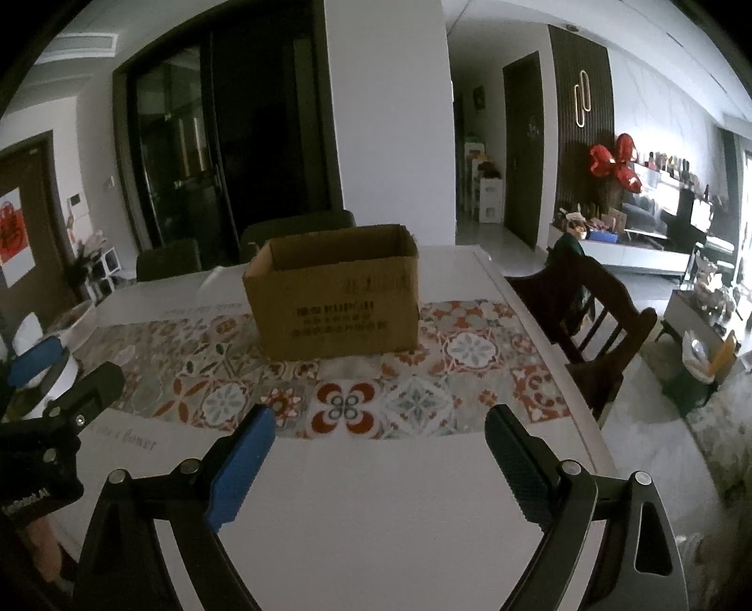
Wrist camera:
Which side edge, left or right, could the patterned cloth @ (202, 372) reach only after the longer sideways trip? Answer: right
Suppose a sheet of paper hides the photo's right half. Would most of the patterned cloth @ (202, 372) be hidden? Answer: no
